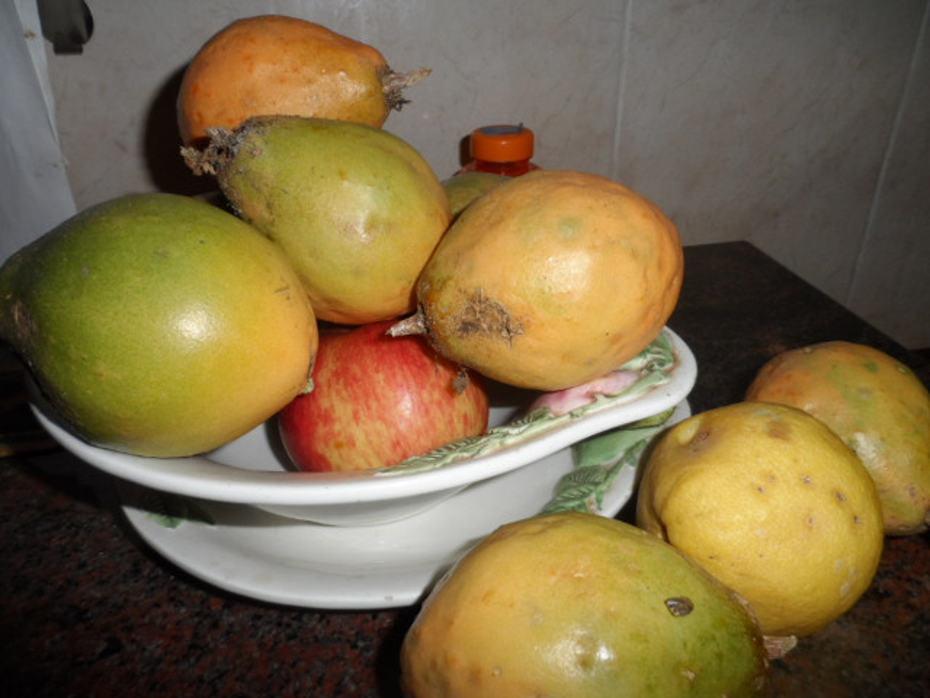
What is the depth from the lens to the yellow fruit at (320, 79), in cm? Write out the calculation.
Edge pixels: (177, 97), (431, 71)
Real size parallel to the image plane ≈ 12.6 cm
Size in the image = √((431 - 177)² + (97 - 71)²) = 255 px
Focal length ≈ 640 px
Distance from the camera = focal length · real size / size in the image = 640 · 12.6 / 255 = 31.6 cm
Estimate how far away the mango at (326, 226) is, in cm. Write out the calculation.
Edge pixels: (248, 119), (410, 311)
Real size parallel to the image plane ≈ 10.6 cm
Size in the image = √((410 - 248)² + (311 - 119)²) = 251 px
Distance from the camera = focal length · real size / size in the image = 640 · 10.6 / 251 = 27.0 cm
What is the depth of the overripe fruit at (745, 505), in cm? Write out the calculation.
Edge pixels: (675, 425), (866, 590)
Real size parallel to the image plane ≈ 8.2 cm
Size in the image = √((866 - 675)² + (590 - 425)²) = 252 px
Distance from the camera = focal length · real size / size in the image = 640 · 8.2 / 252 = 20.8 cm
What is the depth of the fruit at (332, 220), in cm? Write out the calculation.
Edge pixels: (244, 121), (408, 312)
Real size parallel to the image plane ≈ 10.7 cm
Size in the image = √((408 - 244)² + (312 - 121)²) = 252 px
Distance from the camera = focal length · real size / size in the image = 640 · 10.7 / 252 = 27.2 cm
